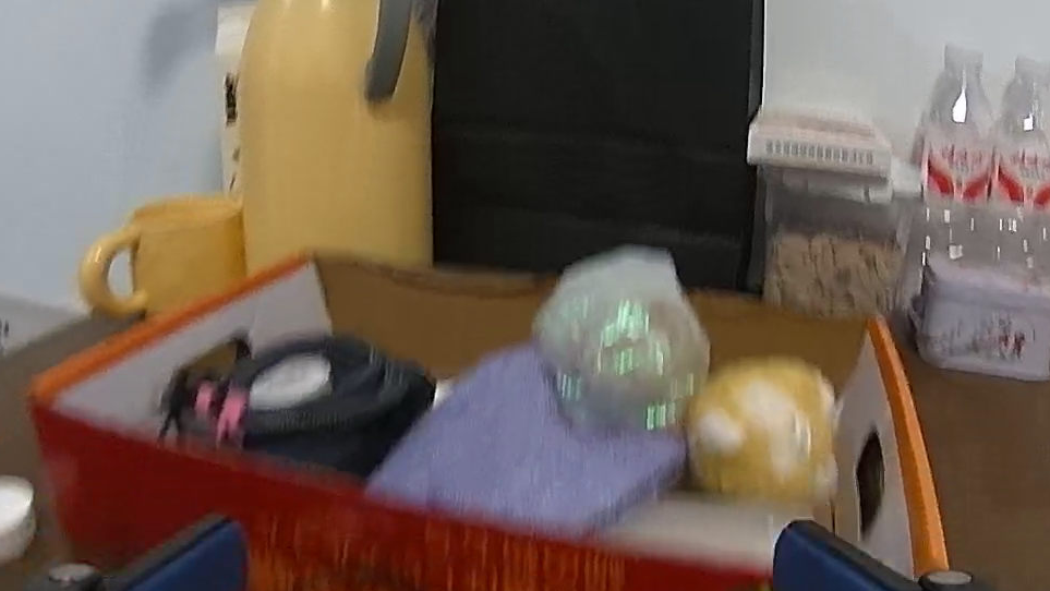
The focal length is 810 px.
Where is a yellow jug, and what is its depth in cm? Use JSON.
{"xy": [333, 112], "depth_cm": 50.9}
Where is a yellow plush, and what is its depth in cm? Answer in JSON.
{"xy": [769, 425], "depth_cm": 26.8}
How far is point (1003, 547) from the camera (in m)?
0.314
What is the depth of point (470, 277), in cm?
45.5
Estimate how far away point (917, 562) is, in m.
0.203
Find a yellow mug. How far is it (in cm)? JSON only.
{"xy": [164, 254], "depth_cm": 55.3}
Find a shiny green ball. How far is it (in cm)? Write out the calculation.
Pixel: (622, 349)
Endpoints: (589, 257), (655, 431)
Size in pixels = sqrt((655 - 589)^2 + (431 - 257)^2) = 186 px
True size: about 7.1 cm
Distance from the camera = focal length * true size / size in pixels = 810 * 7.1 / 186 = 30.9 cm
